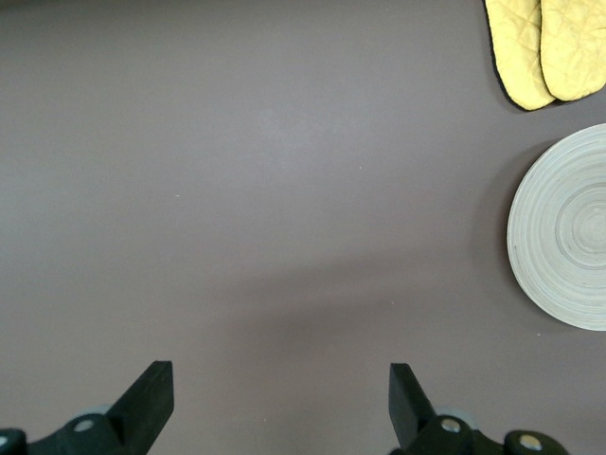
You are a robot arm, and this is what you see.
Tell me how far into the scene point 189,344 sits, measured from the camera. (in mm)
584
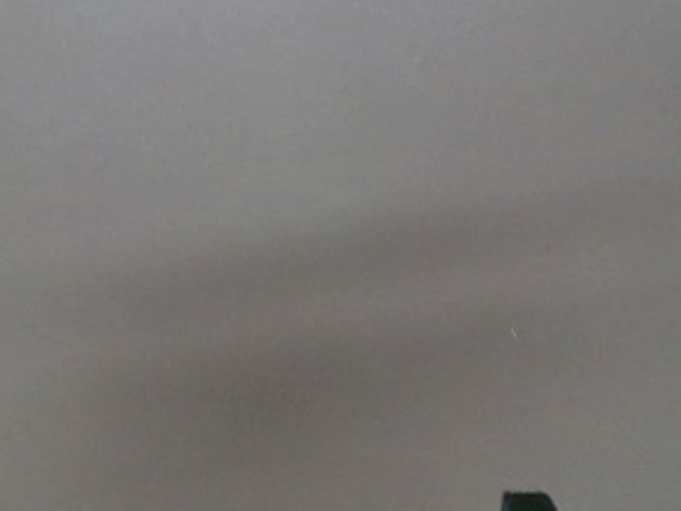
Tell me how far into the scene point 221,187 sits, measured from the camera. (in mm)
557
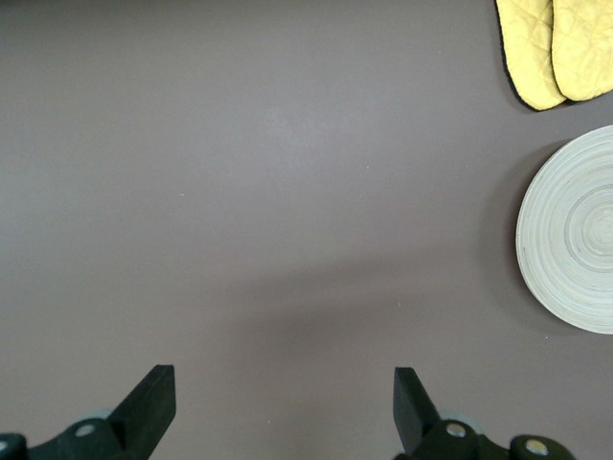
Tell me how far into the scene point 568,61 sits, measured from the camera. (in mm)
501
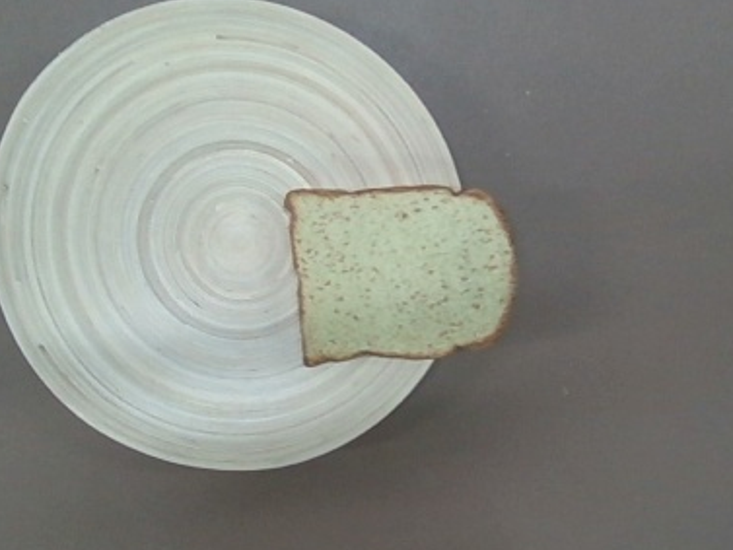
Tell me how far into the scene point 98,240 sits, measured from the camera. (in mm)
502
